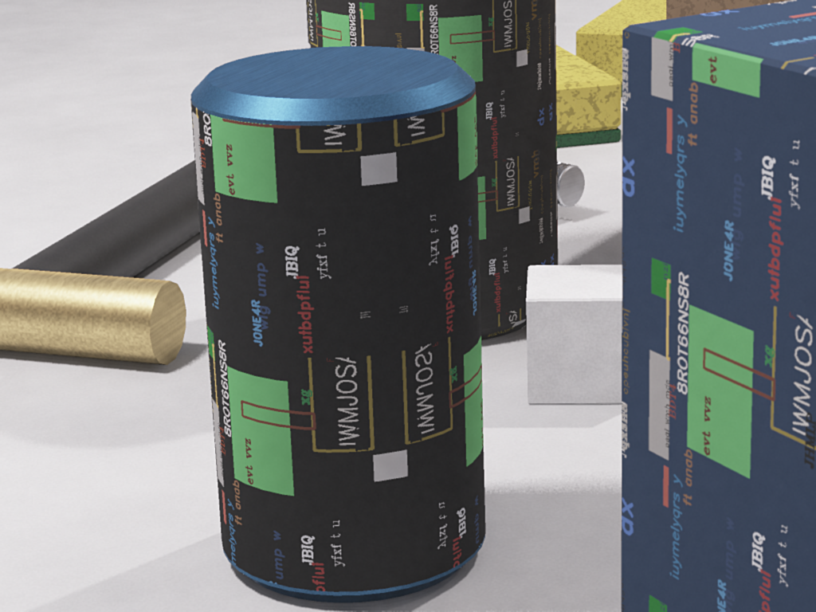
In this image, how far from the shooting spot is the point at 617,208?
0.777 m

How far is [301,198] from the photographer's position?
429mm

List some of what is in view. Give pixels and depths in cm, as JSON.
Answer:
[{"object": "cube", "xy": [574, 334], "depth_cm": 57.2}]

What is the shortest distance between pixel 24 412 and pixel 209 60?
20.60 inches

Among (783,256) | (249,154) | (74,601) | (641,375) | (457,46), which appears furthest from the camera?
(457,46)

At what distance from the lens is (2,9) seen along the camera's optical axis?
1.263 m

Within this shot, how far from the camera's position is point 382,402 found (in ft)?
1.461

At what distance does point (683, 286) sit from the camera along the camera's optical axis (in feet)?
0.949

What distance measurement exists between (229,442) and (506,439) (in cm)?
11.7

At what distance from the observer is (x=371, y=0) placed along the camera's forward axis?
0.596 m

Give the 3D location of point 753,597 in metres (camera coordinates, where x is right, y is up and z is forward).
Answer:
(0.051, -0.043, 0.289)

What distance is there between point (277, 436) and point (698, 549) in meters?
0.169

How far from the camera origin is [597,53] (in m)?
0.960

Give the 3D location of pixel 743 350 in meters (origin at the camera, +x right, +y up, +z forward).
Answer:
(0.048, -0.006, 0.280)

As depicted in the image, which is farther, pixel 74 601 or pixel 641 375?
pixel 74 601

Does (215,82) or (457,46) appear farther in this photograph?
(457,46)

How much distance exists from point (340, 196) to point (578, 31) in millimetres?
553

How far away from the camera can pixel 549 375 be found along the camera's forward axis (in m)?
0.577
